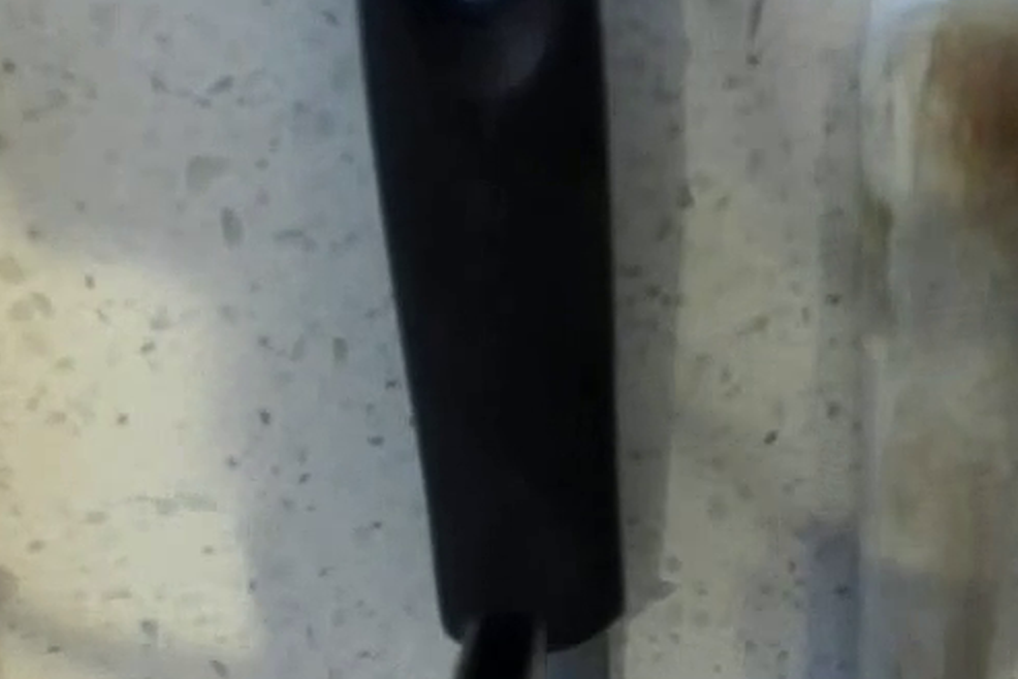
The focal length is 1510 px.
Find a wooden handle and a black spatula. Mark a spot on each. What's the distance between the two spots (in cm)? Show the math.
Wooden handle: at (955, 370), depth ≈ 20.3 cm
Black spatula: at (494, 230), depth ≈ 17.6 cm
Difference in the image plane ≈ 6.0 cm
Depth difference = 20.3 − 17.6 = 2.7 cm
Total distance = √(difference in the image plane² + depth difference²) = √(6.0² + 2.7²) = 6.6 cm
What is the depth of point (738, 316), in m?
0.21
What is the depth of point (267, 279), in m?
0.20
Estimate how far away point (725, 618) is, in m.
0.24
